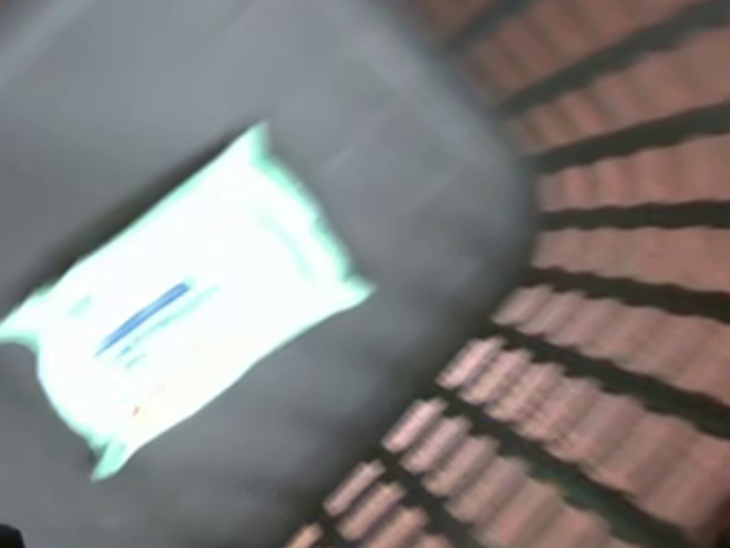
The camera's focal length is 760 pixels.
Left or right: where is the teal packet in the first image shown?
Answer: left
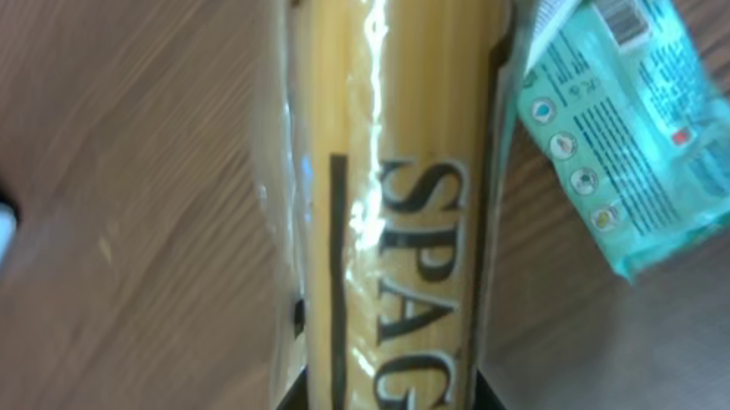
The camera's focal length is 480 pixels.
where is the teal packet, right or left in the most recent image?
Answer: right
